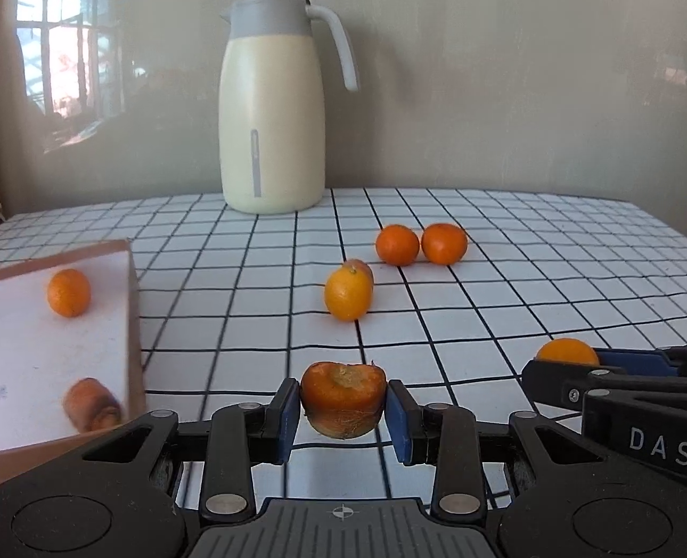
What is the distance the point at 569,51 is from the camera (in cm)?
51.9

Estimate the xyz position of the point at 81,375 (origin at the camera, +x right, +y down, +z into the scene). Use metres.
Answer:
(-0.174, 0.062, 0.218)

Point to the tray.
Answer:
(133, 320)

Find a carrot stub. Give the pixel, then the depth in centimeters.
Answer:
(342, 400), 13.9 centimeters

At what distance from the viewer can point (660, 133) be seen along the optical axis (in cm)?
58.5

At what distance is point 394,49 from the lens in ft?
1.703

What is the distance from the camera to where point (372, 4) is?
484mm

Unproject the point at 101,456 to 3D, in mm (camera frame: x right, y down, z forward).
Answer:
(-54, 39, 70)

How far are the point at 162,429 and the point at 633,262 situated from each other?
49.5 cm

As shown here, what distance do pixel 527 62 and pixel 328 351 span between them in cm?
57.7

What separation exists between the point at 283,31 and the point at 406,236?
0.901ft

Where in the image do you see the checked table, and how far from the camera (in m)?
(530, 267), 0.368 m

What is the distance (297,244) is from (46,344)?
25.7 centimetres

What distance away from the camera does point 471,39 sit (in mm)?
514

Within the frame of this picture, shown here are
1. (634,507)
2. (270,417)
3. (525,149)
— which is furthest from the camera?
(525,149)

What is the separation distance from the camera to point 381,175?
0.606m

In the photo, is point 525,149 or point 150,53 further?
point 525,149

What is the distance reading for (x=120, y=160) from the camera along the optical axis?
0.557 m

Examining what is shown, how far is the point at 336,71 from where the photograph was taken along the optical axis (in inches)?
20.78

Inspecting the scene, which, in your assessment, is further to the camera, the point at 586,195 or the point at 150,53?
the point at 586,195
